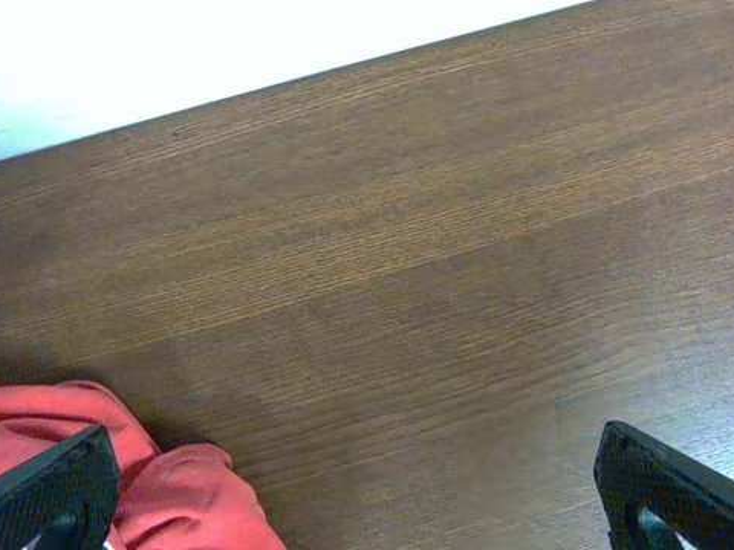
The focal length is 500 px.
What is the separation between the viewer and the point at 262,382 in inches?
11.93

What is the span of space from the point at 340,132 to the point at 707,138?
249 mm

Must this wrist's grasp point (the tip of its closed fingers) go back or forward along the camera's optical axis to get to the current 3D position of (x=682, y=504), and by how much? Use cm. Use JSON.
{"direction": "back", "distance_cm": 2.4}

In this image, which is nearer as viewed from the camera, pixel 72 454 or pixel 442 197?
pixel 72 454

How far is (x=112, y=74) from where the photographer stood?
283 mm

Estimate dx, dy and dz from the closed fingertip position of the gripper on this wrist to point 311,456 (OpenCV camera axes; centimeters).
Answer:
(-3.1, 7.5, 20.1)

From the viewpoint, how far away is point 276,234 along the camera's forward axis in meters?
0.32

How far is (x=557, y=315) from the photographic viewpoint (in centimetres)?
31.4

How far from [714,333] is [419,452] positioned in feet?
0.66

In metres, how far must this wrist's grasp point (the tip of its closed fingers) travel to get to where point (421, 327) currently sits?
0.22

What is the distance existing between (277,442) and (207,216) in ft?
0.49

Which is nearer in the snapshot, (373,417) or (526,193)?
(373,417)

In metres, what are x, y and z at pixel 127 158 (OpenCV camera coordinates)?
(-0.159, -0.077, 0.325)

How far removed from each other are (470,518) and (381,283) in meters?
0.15

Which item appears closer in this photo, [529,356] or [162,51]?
[162,51]

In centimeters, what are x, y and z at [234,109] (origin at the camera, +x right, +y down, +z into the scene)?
(-8.9, -11.2, 33.3)

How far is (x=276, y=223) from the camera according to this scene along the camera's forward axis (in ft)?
1.05

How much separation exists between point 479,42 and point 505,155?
85mm

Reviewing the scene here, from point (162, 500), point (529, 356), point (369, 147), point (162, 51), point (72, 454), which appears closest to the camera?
point (72, 454)

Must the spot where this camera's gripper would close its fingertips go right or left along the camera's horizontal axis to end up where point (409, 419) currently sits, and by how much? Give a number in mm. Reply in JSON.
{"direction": "right", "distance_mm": 28}

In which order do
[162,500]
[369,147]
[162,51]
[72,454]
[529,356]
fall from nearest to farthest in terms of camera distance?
[72,454], [162,500], [162,51], [529,356], [369,147]

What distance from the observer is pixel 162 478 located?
258 millimetres

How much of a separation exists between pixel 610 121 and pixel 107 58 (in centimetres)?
31.6

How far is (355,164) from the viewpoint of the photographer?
328 millimetres

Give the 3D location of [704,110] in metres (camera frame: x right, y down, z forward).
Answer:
(0.231, -0.113, 0.340)

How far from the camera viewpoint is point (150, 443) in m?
0.28

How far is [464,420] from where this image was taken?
30.2 cm
